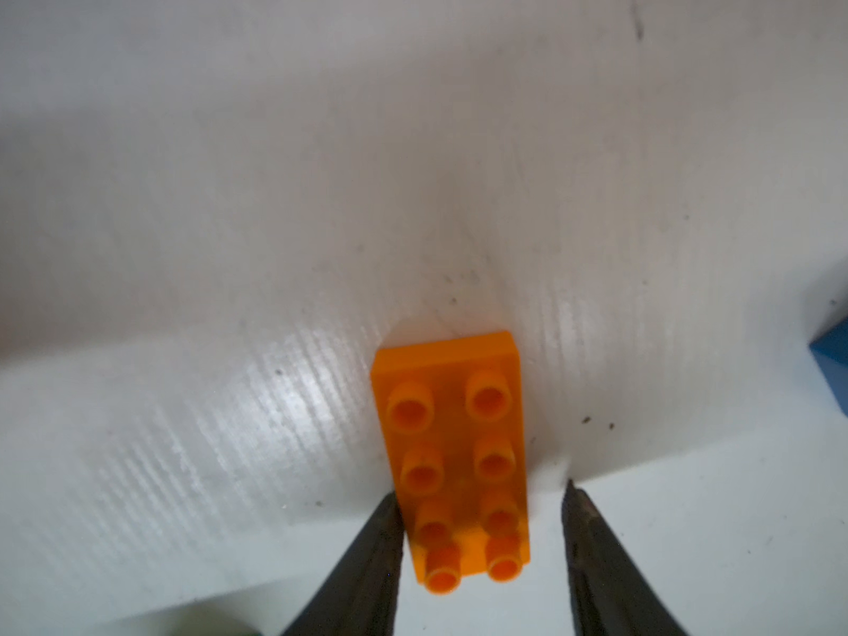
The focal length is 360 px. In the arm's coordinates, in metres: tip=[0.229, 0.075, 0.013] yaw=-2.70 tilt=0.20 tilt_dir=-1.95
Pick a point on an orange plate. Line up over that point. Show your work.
Orange plate: at (451, 397)
Going straight down, the gripper lands at: (476, 516)
Gap right in the picture ≈ -0.006 m
Gap up in the picture ≈ 0.037 m
Picture right, in the arm's axes = (cos(yaw), sin(yaw)) = (cos(-2.70), sin(-2.70)) = (-0.904, -0.427)
Picture up, in the arm's axes = (-sin(yaw), cos(yaw)) = (0.427, -0.904)
Move = gap right * picture right + gap up * picture up = -0.006 * (-0.904, -0.427) + 0.037 * (0.427, -0.904) = (0.021, -0.031) m
New position = tip + move = (0.229, 0.075) + (0.021, -0.031) = (0.250, 0.044) m
Length of the move = sqrt(0.021^2 + (-0.031)^2) = 0.037 m
Lined up before the move (within 0.02 m)? 0.037 >= 0.02, so no
